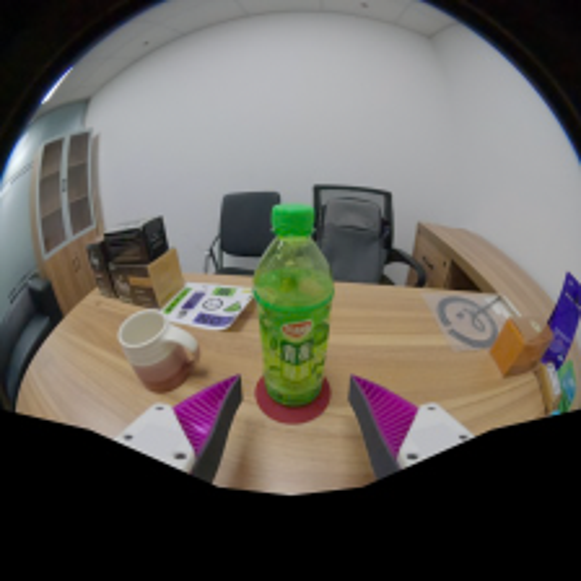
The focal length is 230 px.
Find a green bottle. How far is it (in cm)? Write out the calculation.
Location: (294, 281)
Edges: (260, 306), (330, 306)
Size in the image = 330 - 260 = 70 px
Actual size ≈ 5.1 cm
Distance from the camera = focal length * actual size / size in the image = 230 * 5.1 / 70 = 16.8 cm
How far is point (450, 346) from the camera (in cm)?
29.2
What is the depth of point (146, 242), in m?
0.330
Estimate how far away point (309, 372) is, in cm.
19.4
